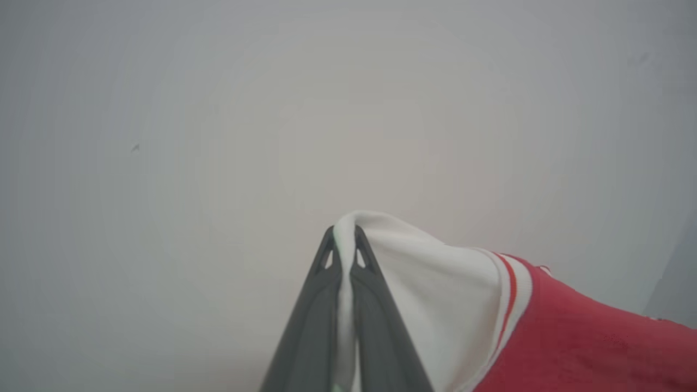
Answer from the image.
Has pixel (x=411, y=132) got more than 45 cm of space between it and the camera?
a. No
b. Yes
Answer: a.
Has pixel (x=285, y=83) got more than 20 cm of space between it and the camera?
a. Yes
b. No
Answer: a.
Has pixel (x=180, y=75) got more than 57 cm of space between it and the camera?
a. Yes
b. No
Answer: b.
